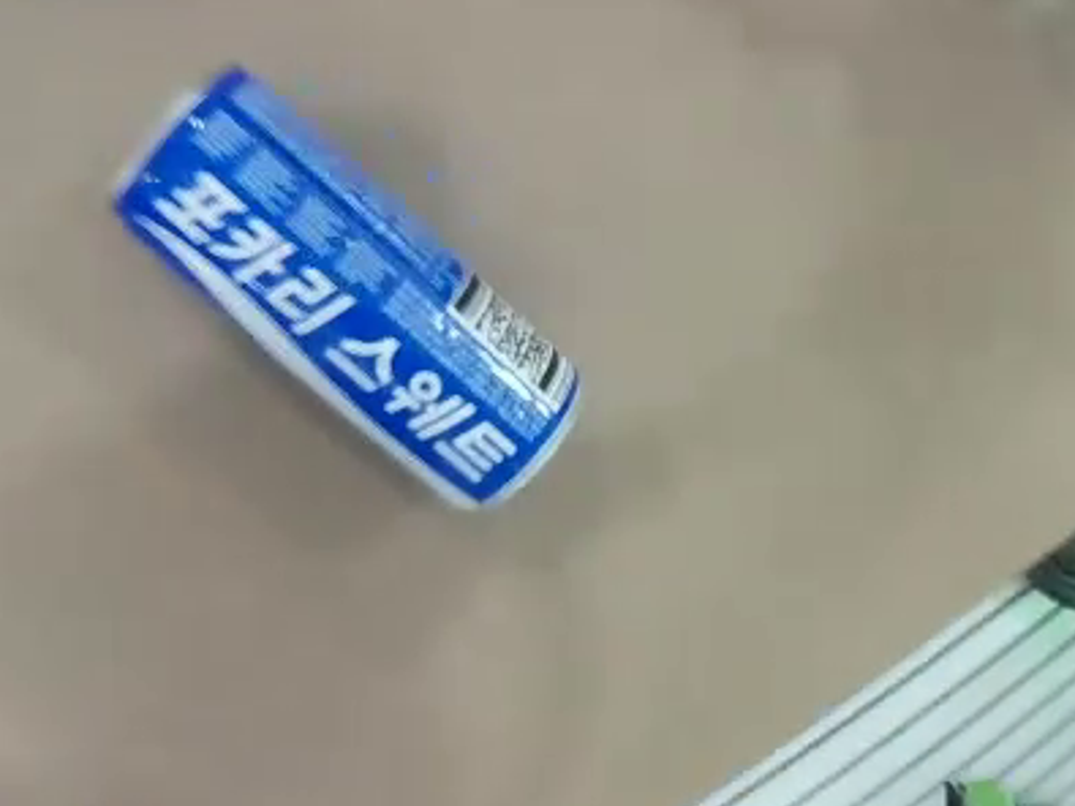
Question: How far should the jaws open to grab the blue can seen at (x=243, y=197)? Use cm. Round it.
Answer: 5 centimetres

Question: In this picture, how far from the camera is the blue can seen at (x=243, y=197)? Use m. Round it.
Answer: 0.21 metres

